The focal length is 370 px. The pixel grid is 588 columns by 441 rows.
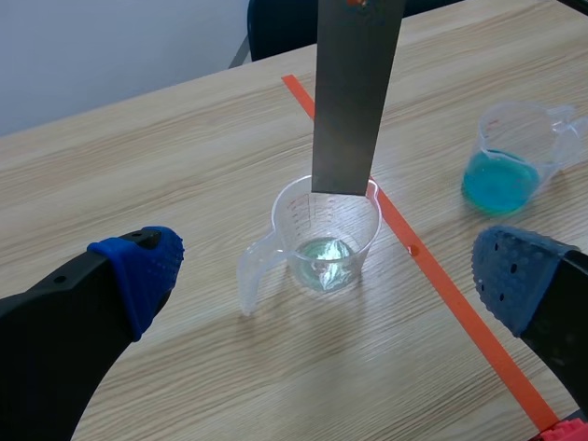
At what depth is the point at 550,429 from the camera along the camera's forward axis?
283 millimetres

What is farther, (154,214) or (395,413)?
(154,214)

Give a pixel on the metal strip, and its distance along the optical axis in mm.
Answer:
(357, 89), 194 mm

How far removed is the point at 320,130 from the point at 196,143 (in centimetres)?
32.3

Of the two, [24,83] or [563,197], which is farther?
[24,83]

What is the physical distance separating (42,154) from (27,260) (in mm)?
174

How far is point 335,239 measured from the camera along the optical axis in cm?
39.1

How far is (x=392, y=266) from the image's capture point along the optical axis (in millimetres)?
376

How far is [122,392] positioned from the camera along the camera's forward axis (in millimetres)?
321

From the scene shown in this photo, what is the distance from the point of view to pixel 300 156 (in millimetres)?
474

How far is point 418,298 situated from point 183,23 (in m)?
0.981

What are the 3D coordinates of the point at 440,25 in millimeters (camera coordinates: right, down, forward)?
(256, -343, 640)

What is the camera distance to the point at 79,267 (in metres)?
0.079

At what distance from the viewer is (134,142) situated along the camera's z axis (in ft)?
1.662

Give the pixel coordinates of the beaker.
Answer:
(298, 229)

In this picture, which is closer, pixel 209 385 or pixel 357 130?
pixel 357 130

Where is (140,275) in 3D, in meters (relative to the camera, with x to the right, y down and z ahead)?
(-0.038, 0.014, 0.091)

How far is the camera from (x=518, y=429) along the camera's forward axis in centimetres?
28.6

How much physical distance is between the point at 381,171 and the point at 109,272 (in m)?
0.404
